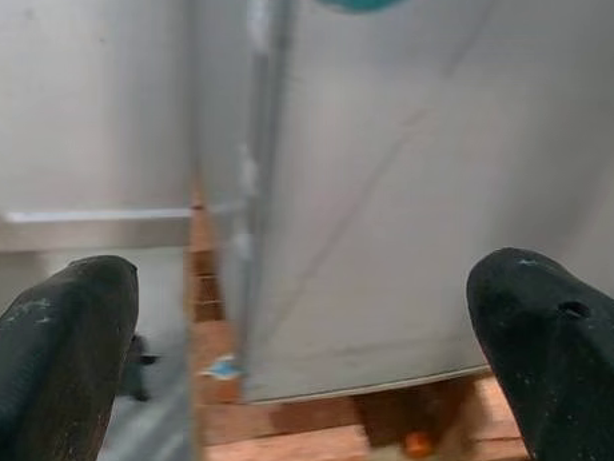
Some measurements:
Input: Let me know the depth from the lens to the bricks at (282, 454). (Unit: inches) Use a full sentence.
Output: The camera sees the bricks at (282, 454) at a depth of 27.6 inches.
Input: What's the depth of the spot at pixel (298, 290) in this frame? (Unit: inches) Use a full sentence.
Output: The spot at pixel (298, 290) is at a depth of 19.6 inches.
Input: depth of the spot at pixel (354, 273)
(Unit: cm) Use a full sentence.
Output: Seen from the camera, the spot at pixel (354, 273) lies at a depth of 49.8 centimeters.
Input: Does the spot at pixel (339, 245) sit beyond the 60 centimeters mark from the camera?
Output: No.
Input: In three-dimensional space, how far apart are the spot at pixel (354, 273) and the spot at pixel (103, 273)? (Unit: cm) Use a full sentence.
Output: As the crow flies, the spot at pixel (354, 273) to the spot at pixel (103, 273) is 41.9 centimeters.
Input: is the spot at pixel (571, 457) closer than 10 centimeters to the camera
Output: Yes.
